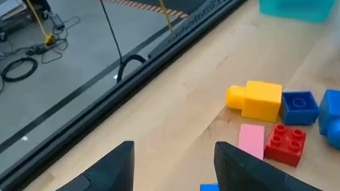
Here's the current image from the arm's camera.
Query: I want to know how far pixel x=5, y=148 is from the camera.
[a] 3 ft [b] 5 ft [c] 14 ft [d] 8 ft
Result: b
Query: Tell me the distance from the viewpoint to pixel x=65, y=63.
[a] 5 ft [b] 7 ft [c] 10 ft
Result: b
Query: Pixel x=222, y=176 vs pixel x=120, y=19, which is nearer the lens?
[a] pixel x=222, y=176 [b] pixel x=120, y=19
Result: a
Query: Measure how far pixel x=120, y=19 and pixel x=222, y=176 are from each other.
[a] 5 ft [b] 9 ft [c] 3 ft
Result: b
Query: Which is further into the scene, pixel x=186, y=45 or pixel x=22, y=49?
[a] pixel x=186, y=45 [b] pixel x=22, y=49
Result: b
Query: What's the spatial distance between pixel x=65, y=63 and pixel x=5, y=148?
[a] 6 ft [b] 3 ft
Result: b
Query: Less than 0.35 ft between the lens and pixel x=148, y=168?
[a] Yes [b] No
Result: b
